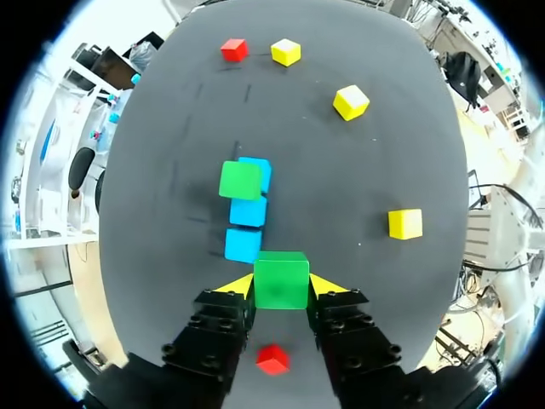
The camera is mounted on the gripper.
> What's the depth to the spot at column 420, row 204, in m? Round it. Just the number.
0.18
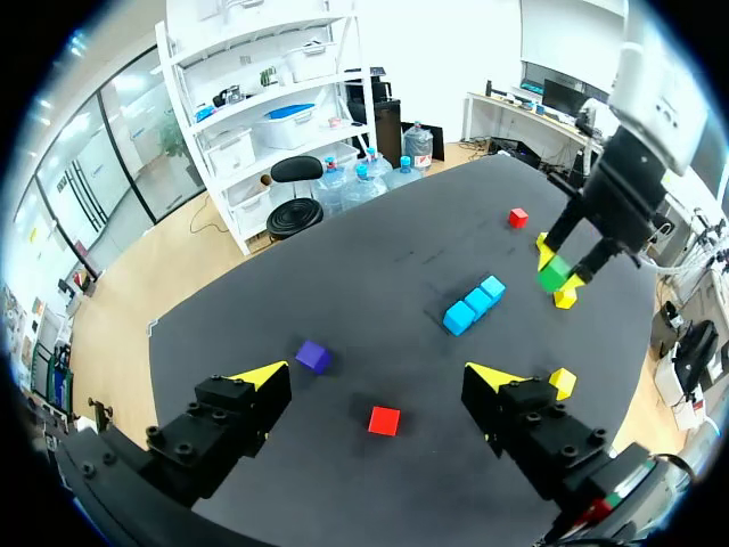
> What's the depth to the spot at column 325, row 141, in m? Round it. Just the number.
1.30
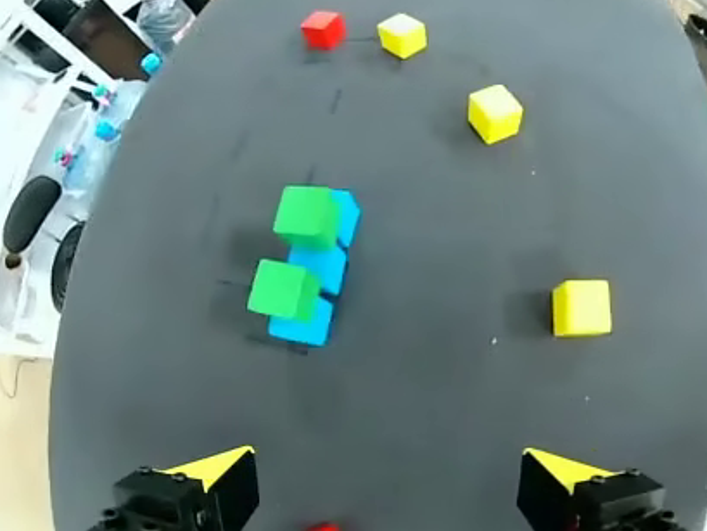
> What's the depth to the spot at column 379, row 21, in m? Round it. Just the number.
0.33
